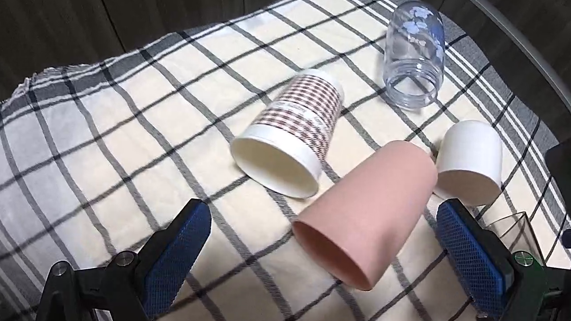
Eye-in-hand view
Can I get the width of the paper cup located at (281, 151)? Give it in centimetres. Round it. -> roughly 6 cm
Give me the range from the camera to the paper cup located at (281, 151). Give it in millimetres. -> Depth: 172 mm.
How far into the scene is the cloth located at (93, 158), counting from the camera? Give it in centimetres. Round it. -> The cloth located at (93, 158) sits about 20 cm away.
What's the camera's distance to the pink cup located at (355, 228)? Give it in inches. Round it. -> About 6 in.
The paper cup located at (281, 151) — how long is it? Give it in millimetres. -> Around 103 mm, longest side.
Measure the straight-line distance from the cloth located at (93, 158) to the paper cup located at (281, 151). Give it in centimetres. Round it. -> 20 cm
